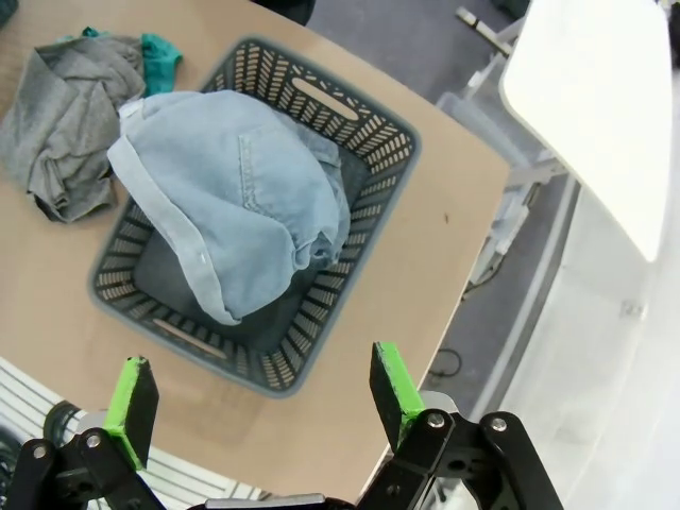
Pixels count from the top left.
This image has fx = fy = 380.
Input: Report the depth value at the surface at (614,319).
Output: Depth: 121.6 cm.
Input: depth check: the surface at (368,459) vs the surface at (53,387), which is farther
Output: I'd go with the surface at (368,459).
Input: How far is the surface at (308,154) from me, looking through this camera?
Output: Its depth is about 32.8 cm.
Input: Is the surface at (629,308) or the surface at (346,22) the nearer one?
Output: That's the surface at (629,308).
